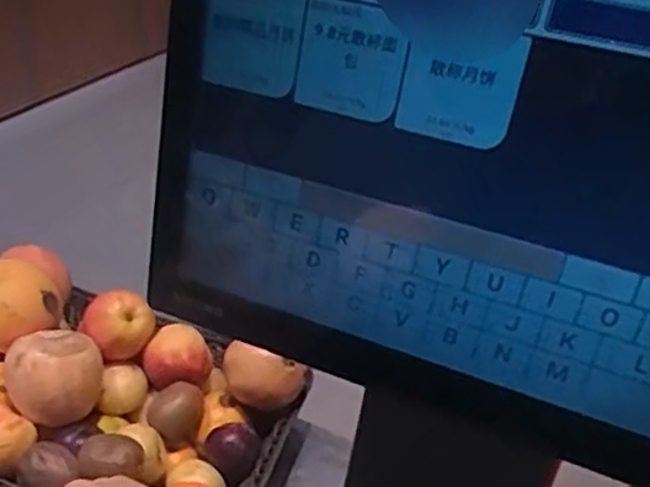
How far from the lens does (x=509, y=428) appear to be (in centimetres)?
44.3

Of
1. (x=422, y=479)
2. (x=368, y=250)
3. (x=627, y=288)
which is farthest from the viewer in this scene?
(x=422, y=479)

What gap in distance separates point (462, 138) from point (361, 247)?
79mm

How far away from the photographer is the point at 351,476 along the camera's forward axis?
57.3 centimetres

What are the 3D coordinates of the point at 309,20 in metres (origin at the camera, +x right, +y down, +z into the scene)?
(-0.008, -0.113, 0.380)

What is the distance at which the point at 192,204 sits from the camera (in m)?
0.43

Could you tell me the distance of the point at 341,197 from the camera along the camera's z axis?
0.39 meters

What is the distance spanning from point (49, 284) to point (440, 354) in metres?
0.50

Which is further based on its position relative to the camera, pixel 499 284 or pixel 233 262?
pixel 233 262

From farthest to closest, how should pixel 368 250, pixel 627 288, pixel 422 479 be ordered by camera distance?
pixel 422 479
pixel 368 250
pixel 627 288

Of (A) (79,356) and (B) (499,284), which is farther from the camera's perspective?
(A) (79,356)

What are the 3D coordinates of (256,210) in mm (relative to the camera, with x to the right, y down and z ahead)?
(-38, -18, 411)

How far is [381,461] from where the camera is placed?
54.0 cm

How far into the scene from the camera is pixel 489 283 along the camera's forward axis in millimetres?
376

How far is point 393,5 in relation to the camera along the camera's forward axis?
68.9 centimetres

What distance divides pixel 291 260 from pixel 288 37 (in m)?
0.12

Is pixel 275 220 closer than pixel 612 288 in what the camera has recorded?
No

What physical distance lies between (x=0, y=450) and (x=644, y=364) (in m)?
0.55

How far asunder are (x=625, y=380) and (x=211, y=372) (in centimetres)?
51.7

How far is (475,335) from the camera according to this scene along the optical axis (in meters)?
0.39

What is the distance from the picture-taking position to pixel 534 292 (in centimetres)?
36.8

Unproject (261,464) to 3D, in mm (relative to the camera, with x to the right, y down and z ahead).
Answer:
(-61, 212, 717)

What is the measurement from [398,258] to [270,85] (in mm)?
113
